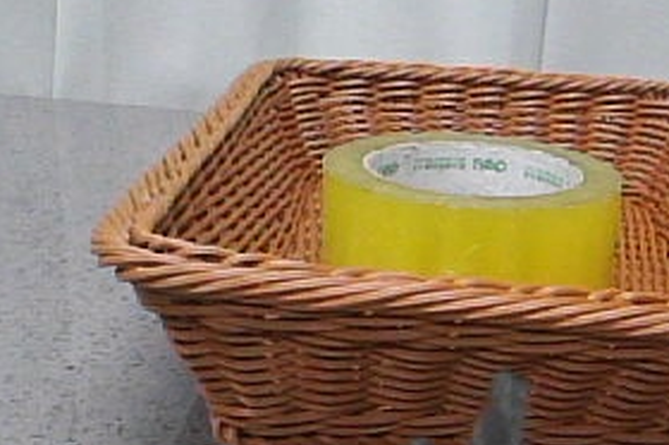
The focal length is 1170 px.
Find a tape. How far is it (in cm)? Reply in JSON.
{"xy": [433, 202], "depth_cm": 38.6}
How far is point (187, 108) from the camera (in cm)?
78.5
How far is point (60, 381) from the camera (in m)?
0.384
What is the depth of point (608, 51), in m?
0.771
